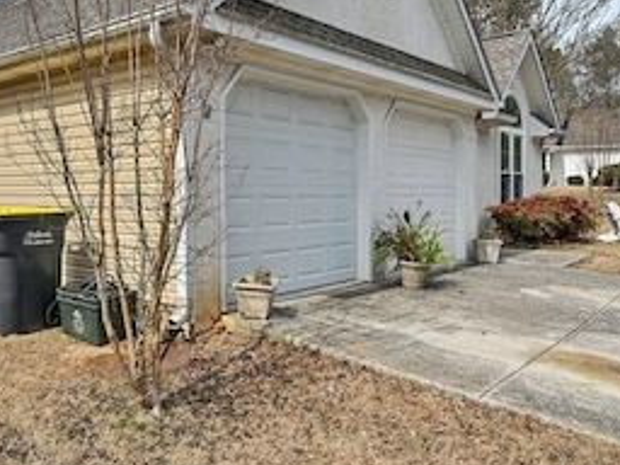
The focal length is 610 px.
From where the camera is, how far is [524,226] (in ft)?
46.3

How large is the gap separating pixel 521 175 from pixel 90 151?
13019 millimetres

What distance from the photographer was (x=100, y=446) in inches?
151

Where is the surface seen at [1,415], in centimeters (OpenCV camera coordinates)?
(-221, 129, 420)

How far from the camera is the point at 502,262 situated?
37.8 ft

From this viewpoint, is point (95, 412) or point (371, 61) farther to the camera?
point (371, 61)

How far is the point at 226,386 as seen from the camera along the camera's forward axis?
4.77m

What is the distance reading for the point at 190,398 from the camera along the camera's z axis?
4.55 meters

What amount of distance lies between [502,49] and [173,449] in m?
14.5

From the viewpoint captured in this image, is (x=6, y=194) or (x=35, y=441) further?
(x=6, y=194)

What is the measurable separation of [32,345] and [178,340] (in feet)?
4.47

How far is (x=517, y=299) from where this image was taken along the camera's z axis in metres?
8.09

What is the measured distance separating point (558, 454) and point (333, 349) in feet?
6.75

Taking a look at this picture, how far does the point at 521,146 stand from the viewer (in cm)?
1672

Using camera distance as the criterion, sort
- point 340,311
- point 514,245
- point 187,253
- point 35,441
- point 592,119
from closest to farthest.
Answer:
1. point 35,441
2. point 187,253
3. point 340,311
4. point 514,245
5. point 592,119

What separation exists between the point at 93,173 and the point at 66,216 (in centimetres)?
75

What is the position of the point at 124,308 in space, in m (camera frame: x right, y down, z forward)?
(-1.34, 0.54, 4.27)

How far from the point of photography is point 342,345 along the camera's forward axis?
18.6 feet

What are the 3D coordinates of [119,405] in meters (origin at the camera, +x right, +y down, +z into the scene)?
(-1.40, 1.24, 4.36)

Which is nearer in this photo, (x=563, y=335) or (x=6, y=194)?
(x=563, y=335)

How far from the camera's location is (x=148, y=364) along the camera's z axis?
13.9ft

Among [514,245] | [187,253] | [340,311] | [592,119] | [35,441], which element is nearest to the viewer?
[35,441]

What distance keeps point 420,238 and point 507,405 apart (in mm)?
4317
